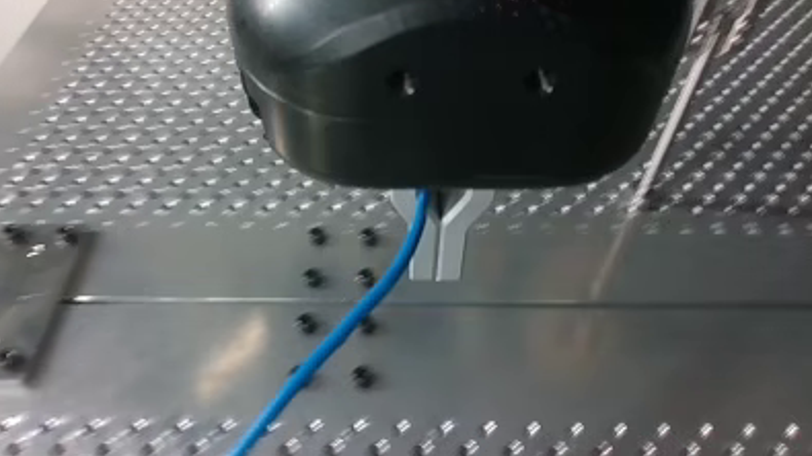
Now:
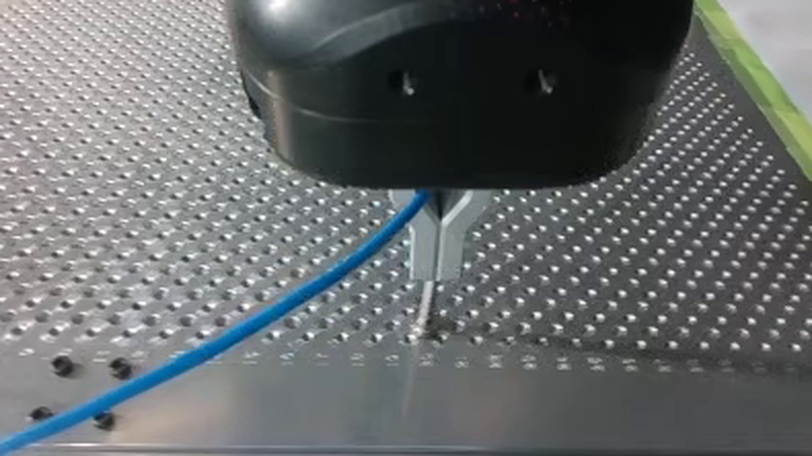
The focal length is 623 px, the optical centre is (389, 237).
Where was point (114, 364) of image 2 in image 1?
[361, 233]
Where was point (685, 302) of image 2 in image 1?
out of view
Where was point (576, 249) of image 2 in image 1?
[771, 129]
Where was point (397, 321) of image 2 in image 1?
[611, 195]
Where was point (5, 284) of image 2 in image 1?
[240, 169]
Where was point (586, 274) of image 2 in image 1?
[787, 150]
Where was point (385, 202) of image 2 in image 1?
hidden
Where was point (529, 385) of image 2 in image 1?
[754, 249]
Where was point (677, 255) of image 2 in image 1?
out of view
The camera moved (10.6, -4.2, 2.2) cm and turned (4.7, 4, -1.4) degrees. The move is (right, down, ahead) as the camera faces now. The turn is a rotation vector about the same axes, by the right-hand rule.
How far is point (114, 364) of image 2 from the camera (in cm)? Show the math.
Match in image 1: (361, 233)
Lens distortion: small
With the camera's turn undone = (361, 233) rotated by (-4.7, -4, 1.4) degrees = (317, 283)
Parallax in x = 317 - 114 = 203 px
Pixels from centre = 317 - 389 = -72 px
Depth = (focal length × move right - pixels from centre × move ahead) / parallax = (623 × 10.6 - (-72) × 2.2) / 203 = (6603.8 - (-158.4)) / 203 = 6762.2 / 203 = 33.3 cm
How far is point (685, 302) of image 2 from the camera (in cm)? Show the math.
Match in image 1: out of view, so can't triangulate
Estimated depth ≈ 40.7 cm
